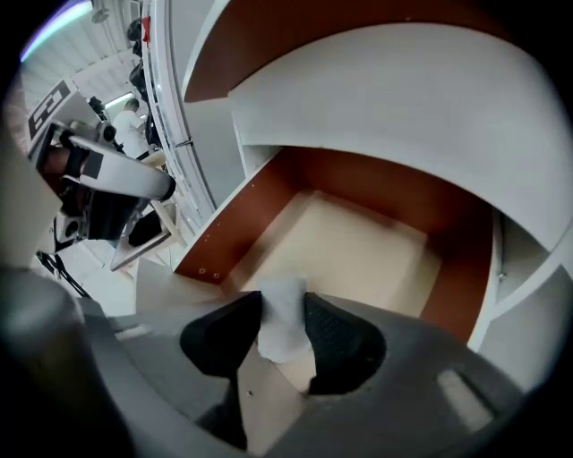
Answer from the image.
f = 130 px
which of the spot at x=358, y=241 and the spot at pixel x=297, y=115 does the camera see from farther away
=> The spot at x=358, y=241.
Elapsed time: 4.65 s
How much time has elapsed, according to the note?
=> The elapsed time is 4.65 s.
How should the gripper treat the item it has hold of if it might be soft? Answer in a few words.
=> Grip gently, without squeezing hard.
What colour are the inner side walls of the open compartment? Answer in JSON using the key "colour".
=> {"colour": "reddish brown"}
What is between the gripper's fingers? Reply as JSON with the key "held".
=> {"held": "a small white object"}
